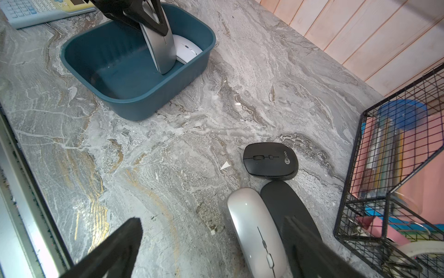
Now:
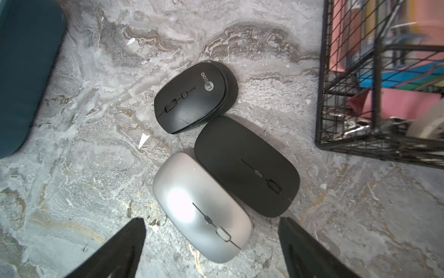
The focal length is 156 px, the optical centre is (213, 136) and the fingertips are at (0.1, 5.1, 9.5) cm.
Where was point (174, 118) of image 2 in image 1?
[257, 166]
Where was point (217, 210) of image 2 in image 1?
[271, 241]
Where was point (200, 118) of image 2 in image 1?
[273, 176]
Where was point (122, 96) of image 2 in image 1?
[221, 131]
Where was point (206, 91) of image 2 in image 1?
[284, 163]
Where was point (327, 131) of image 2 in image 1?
[341, 229]
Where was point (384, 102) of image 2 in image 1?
[387, 226]
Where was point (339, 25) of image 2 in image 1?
[361, 173]
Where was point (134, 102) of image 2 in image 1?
[228, 139]
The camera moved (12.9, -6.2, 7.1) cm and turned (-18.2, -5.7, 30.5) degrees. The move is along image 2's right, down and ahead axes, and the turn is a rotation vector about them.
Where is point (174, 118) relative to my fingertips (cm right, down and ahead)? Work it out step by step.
Match in image 1: (257, 166)
Lens distortion: small
With the camera's turn undone = (257, 166) rotated by (18.2, 5.7, -30.5) degrees = (271, 86)
Shift in x = 271 - 174 = 97 px
Pixels from centre = 271 - 213 = 58 px
Depth = (focal length · move right - pixels from centre · move ahead) / shift = (156 · 12.9 - 58 · 7.1) / 97 = (2012.4 - 411.8) / 97 = 1600.6 / 97 = 16.5 cm
Right of the camera = (x - centre x) · depth / focal length = (174 - 213) · 16.5 / 156 = -4.1 cm
Down from the camera = (y - centre y) · depth / focal length = (118 - 136) · 16.5 / 156 = -1.9 cm
From the fingertips = (right, down, depth) - fingertips = (-4.1, -1.9, 16.5) - (0.1, 5.1, 9.5) = (-4.2, -7.0, 7.0) cm
Is that point where the fingertips would close? no
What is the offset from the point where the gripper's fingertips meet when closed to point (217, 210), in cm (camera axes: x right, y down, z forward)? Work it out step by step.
Match in image 1: (271, 241)
Lens distortion: small
With the camera's turn undone = (271, 241) rotated by (18.2, 5.7, -30.5) degrees = (312, 143)
Shift in x = 312 - 217 = 95 px
Pixels from centre = 312 - 213 = 99 px
Depth = (focal length · move right - pixels from centre · move ahead) / shift = (156 · 12.9 - 99 · 7.1) / 95 = (2012.4 - 702.9) / 95 = 1309.5 / 95 = 13.8 cm
Right of the camera ≈ 0.3 cm
Down from the camera ≈ 6.1 cm
From the fingertips = (right, down, depth) - fingertips = (0.3, 6.1, 13.8) - (0.1, 5.1, 9.5) = (0.2, 1.0, 4.3) cm
Is that point where the fingertips would close? no
